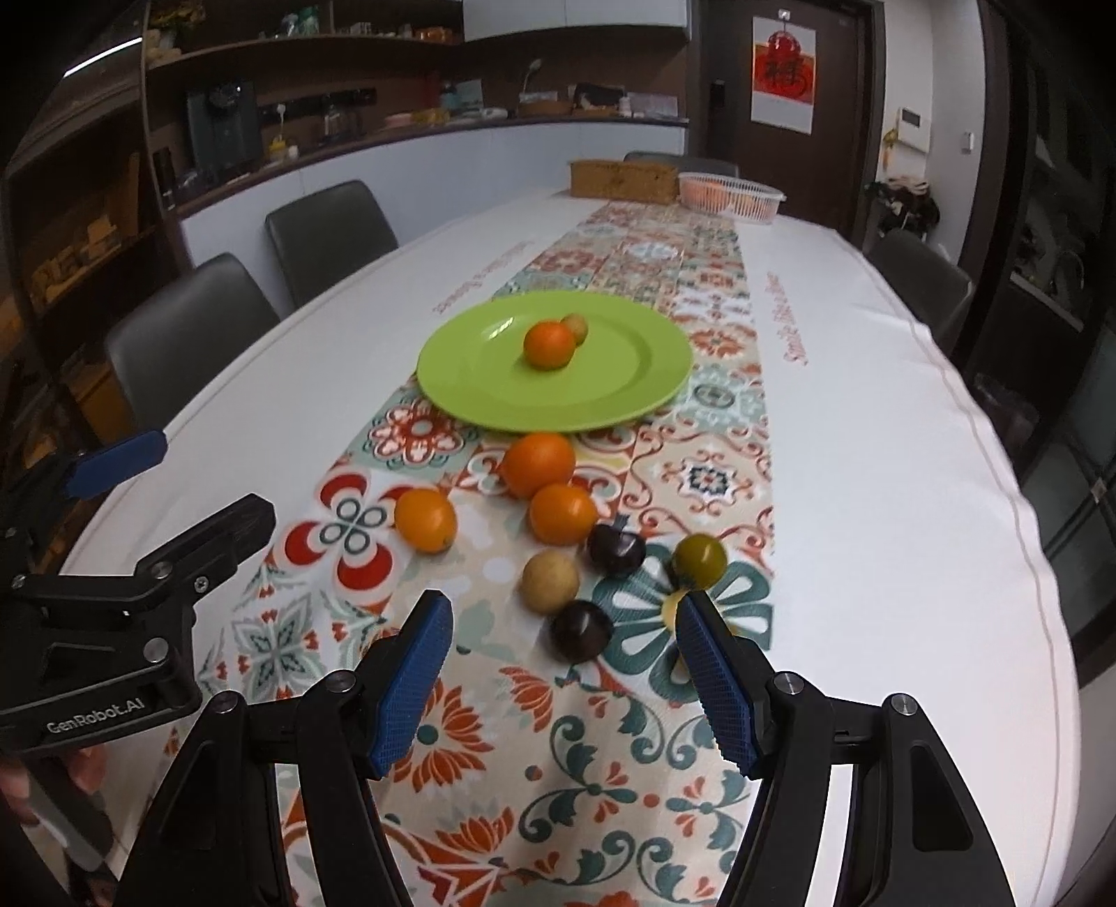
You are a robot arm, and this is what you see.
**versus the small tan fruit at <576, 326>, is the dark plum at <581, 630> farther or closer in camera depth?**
Closer.

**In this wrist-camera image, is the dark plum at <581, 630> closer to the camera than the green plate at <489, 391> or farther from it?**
Closer.

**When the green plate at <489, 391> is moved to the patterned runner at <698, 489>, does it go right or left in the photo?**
Right.

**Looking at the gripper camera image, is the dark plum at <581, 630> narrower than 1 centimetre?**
No.

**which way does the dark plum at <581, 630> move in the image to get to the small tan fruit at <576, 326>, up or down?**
Up.

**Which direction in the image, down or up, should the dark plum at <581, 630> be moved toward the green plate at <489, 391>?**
Up.

